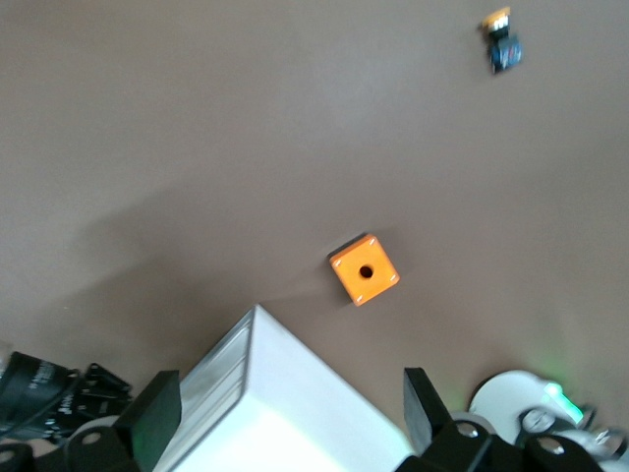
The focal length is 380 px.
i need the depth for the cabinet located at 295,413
37.9 centimetres
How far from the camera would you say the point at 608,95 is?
60.5 centimetres
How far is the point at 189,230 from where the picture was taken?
58.7 centimetres
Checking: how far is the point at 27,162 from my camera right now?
55.2 centimetres
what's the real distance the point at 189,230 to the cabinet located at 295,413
33.0 centimetres
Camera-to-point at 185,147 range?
56.8 centimetres
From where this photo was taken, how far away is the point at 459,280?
63.4 centimetres
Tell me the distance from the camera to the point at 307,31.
55.6 centimetres
